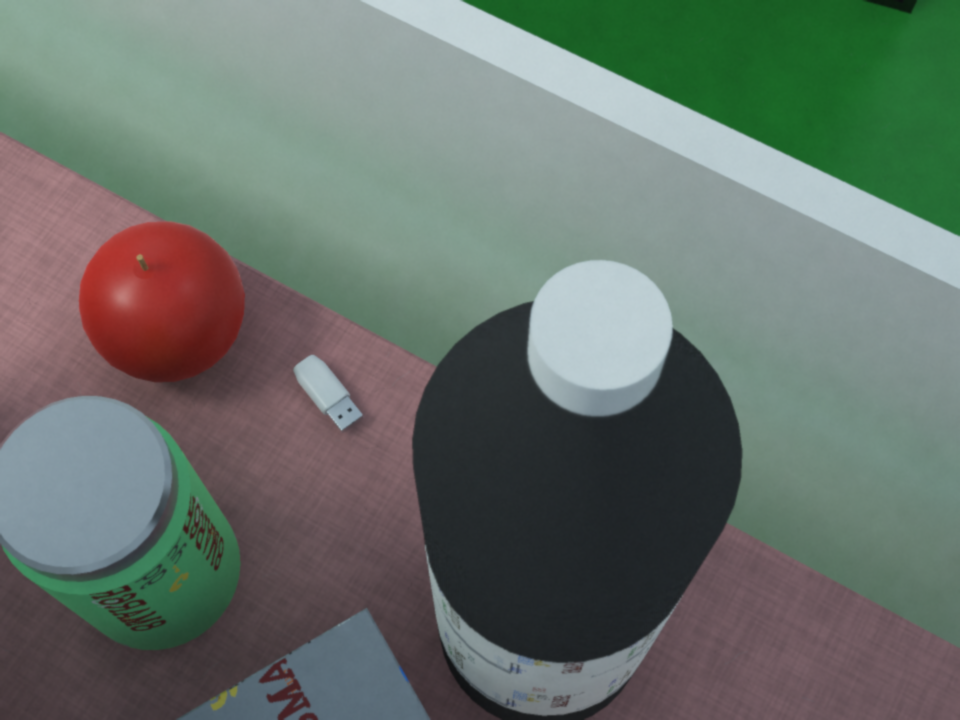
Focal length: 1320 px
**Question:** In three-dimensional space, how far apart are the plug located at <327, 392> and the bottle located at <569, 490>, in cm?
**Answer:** 30.4

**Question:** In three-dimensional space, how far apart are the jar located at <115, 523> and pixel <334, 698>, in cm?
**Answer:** 10.6

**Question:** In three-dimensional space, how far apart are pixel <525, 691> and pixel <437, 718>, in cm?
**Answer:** 9.8

